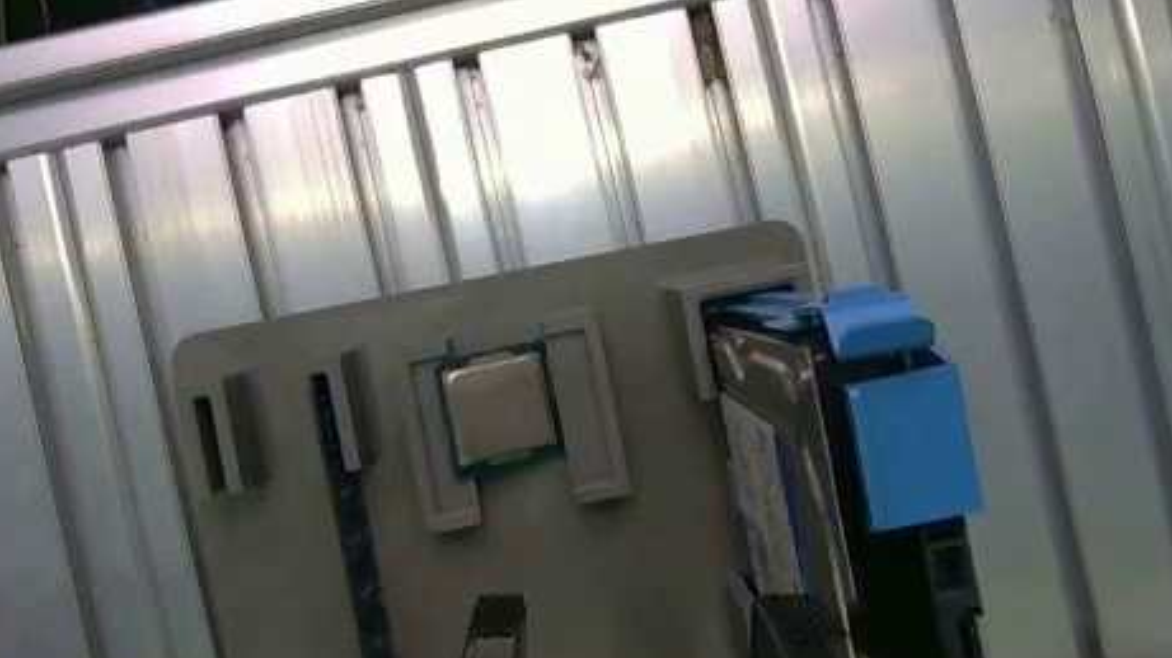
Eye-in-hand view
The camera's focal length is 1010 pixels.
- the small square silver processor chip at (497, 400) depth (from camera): 31.6 cm.
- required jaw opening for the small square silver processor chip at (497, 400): 3.1 cm.
